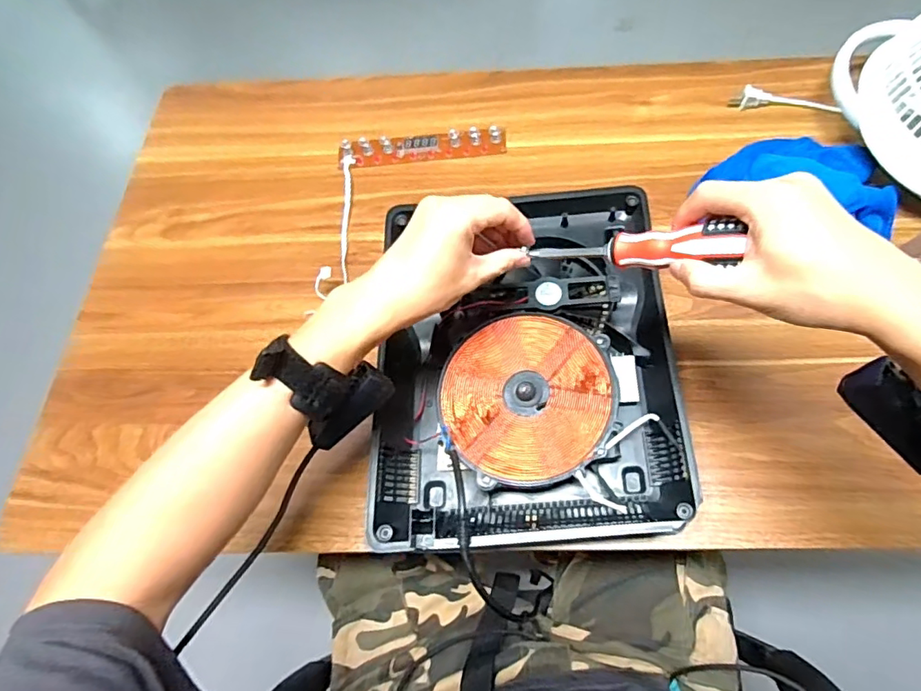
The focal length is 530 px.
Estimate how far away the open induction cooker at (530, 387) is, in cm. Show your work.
Edges: (533, 195), (533, 547)
True size ~ 33.8 cm
Size in the image = 547 - 195 = 352 px
Distance from the camera = focal length * true size / size in the image = 530 * 33.8 / 352 = 50.9 cm
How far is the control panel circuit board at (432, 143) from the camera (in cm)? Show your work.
Edges: (339, 156), (506, 138)
True size ~ 20.9 cm
Size in the image = sqrt((506 - 339)**2 + (156 - 138)**2) = 168 px
Distance from the camera = focal length * true size / size in the image = 530 * 20.9 / 168 = 65.9 cm
